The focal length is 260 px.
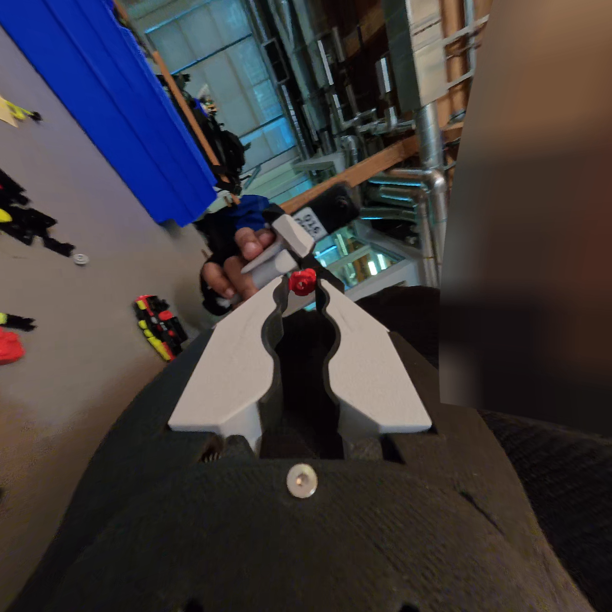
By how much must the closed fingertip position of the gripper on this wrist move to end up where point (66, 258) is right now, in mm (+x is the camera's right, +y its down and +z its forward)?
(-169, -19, 29)

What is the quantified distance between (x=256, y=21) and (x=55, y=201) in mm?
6741

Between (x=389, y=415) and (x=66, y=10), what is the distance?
0.46 m

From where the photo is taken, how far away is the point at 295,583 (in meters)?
0.04

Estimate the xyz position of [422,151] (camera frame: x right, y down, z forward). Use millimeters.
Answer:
(1153, -1528, 2540)

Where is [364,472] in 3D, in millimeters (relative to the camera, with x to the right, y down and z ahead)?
(12, 33, 52)

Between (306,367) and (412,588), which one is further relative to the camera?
(306,367)

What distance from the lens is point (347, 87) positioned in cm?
364.7

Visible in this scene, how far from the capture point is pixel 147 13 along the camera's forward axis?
15.525ft

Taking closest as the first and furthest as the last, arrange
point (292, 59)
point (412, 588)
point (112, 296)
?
1. point (412, 588)
2. point (112, 296)
3. point (292, 59)

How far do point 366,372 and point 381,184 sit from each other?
3693mm

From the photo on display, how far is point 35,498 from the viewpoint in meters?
0.10

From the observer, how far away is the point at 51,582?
0.135ft

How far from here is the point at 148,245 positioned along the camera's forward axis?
1.043 ft

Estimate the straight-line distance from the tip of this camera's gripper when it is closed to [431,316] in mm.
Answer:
243

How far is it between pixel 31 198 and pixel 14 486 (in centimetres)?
18.4

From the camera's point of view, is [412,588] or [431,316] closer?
[412,588]

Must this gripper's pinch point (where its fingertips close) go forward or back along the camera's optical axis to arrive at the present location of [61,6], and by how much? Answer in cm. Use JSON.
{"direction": "forward", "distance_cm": 10.4}

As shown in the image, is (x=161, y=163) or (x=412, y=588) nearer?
(x=412, y=588)

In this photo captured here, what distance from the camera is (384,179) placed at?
10.157 feet

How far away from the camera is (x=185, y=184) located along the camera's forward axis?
362 millimetres

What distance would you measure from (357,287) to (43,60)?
10.746 ft

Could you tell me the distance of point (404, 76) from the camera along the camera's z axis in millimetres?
2231

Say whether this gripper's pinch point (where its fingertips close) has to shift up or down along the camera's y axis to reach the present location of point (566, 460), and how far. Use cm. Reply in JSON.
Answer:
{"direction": "down", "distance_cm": 11.4}

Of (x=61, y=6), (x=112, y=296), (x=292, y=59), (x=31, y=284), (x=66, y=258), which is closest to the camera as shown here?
(x=31, y=284)

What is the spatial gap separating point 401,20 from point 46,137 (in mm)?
2875

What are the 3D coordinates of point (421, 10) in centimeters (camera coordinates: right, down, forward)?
(87.7, -223.4, 194.4)
